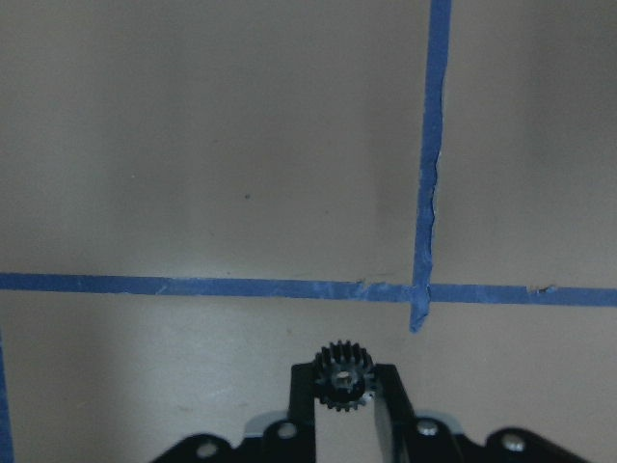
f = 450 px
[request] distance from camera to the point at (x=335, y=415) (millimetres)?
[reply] 255 mm from the camera.
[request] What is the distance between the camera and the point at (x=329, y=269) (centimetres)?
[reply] I'd estimate 24.1 cm.
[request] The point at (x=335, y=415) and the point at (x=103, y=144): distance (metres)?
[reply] 0.195 m
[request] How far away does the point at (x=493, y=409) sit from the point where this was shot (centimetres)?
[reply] Maybe 25.0 cm.
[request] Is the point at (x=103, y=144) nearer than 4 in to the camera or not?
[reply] no
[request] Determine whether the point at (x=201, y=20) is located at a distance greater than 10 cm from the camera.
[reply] yes
